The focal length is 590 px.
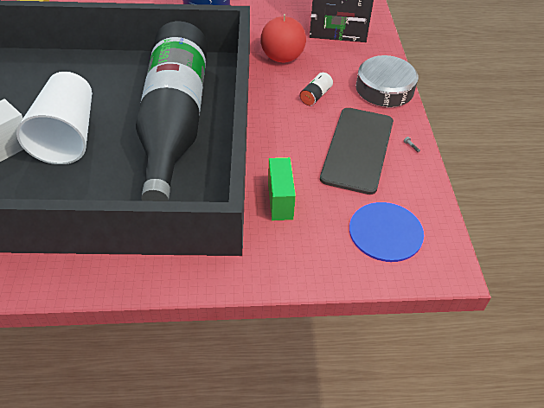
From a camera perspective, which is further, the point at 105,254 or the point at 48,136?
the point at 48,136

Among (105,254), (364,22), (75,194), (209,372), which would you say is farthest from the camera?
(209,372)

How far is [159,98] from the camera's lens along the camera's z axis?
711mm

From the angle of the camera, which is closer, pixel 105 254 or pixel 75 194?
pixel 105 254

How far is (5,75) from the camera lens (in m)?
0.854

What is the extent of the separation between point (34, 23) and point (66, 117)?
26.8 centimetres

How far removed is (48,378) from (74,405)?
0.292 feet

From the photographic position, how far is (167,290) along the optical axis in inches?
24.55

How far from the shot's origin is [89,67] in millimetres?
872

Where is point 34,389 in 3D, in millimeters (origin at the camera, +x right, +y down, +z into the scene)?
(-486, 379, 1195)

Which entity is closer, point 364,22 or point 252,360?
point 364,22

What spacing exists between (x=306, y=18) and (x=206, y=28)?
19.6 cm

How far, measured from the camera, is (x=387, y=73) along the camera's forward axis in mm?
829

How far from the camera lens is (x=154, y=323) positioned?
1302mm

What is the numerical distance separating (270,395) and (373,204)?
2.111 feet

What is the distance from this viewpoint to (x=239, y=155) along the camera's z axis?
25.78 inches

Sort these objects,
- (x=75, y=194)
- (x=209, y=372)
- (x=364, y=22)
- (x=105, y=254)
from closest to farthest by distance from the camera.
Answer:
(x=105, y=254)
(x=75, y=194)
(x=364, y=22)
(x=209, y=372)

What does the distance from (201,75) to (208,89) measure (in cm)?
5.7

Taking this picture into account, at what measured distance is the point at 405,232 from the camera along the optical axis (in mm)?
680

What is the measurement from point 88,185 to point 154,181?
0.373 feet

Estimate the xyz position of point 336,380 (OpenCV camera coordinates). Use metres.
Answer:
(0.134, 0.370, 1.226)

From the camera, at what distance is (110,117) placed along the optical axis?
79.9 cm

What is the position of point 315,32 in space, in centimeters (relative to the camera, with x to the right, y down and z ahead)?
(6.9, -27.4, 93.6)
